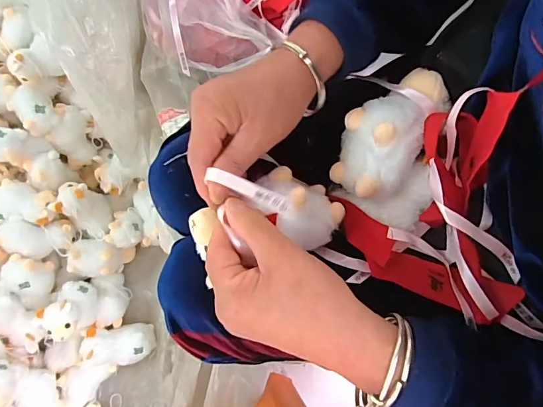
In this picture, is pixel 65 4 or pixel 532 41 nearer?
pixel 532 41

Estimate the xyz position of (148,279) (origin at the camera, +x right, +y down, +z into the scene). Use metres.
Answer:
(-0.244, 0.152, 0.793)

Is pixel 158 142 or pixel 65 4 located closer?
pixel 65 4

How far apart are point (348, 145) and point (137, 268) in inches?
23.38

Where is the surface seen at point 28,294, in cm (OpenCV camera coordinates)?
(-42.3, 15.9, 69.5)

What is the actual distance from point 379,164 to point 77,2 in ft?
1.604

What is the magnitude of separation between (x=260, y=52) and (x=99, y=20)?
233 millimetres

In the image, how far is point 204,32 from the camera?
0.597 m

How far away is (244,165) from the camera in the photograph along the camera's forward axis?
0.290 meters

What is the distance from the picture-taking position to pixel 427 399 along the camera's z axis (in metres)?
0.226

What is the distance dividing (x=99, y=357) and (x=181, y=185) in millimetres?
473

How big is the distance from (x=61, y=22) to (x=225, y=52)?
22.2 cm

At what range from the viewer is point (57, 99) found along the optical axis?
74.6 cm

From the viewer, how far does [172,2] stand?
57.8 centimetres

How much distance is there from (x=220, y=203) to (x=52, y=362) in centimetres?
62.2

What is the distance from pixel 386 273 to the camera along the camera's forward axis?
1.082 ft

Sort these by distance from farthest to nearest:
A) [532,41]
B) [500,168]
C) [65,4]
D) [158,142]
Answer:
1. [158,142]
2. [65,4]
3. [500,168]
4. [532,41]

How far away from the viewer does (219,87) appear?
10.77 inches

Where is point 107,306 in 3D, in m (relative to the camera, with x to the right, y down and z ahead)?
(-0.296, 0.186, 0.720)

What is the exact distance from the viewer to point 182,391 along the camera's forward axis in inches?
24.31

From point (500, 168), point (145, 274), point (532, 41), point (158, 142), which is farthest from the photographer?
point (145, 274)

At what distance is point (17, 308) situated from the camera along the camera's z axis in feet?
2.175

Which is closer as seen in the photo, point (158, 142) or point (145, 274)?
point (158, 142)
